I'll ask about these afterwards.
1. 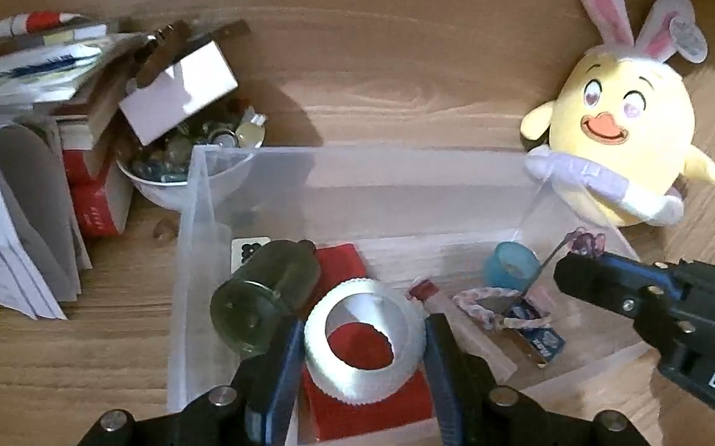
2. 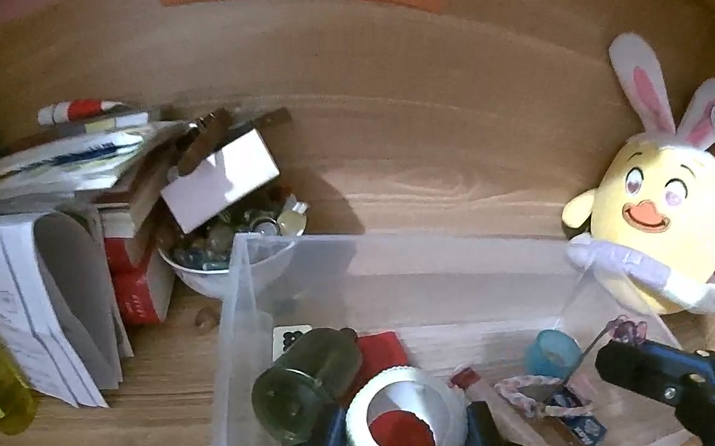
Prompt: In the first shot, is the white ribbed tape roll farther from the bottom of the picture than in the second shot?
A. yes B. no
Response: A

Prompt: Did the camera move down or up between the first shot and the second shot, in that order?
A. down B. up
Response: B

